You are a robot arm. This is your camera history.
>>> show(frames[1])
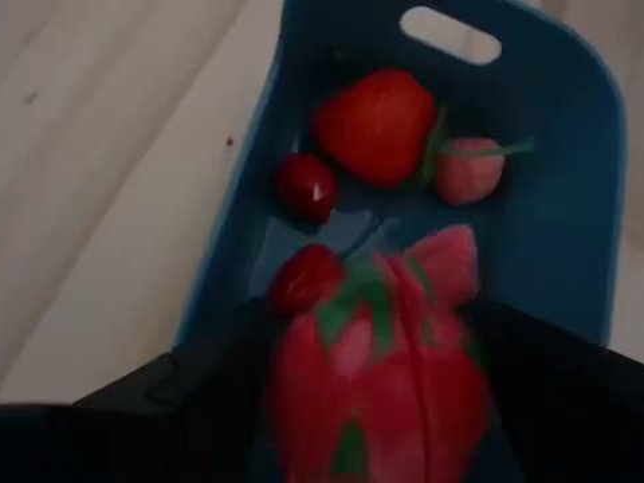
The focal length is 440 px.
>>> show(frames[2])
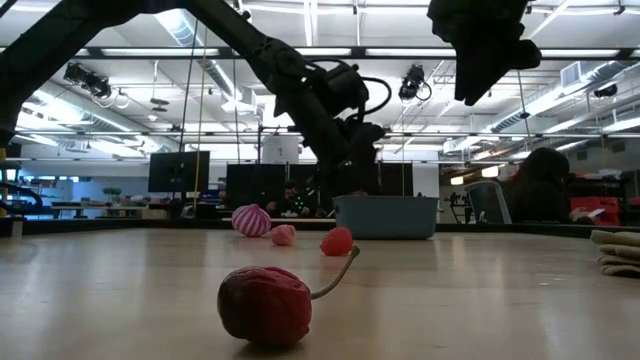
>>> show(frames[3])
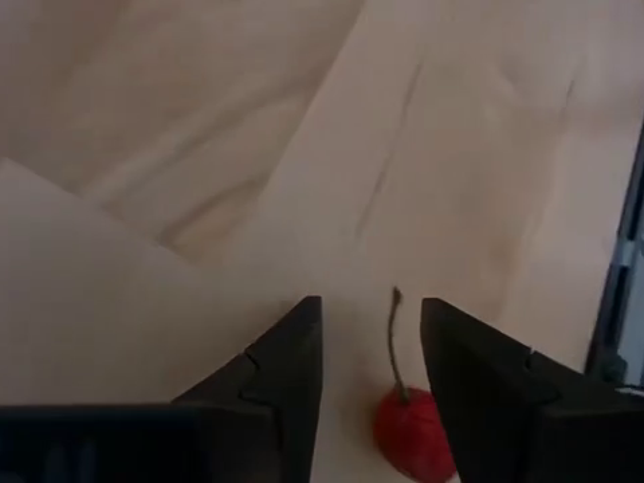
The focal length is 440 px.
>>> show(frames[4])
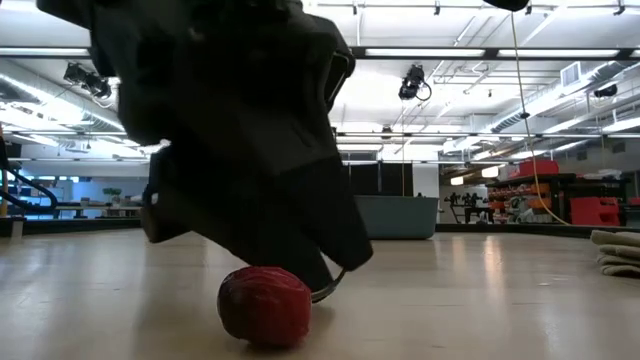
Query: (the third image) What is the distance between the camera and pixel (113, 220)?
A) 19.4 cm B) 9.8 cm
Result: B
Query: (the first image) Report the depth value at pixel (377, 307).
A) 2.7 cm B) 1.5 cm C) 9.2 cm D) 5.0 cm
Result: C
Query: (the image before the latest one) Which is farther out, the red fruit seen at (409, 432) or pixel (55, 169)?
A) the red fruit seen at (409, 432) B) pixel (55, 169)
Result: A
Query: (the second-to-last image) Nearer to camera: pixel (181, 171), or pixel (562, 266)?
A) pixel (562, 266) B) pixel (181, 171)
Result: B
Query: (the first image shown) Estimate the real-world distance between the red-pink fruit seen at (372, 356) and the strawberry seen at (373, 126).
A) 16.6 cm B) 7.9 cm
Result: B
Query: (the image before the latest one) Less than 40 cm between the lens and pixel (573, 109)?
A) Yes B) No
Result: A
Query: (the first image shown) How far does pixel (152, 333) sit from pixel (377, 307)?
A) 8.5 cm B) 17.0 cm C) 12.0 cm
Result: A
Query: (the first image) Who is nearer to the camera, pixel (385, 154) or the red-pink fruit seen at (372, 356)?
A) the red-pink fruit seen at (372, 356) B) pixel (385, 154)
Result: A
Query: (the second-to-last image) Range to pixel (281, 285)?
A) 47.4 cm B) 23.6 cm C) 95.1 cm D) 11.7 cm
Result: D
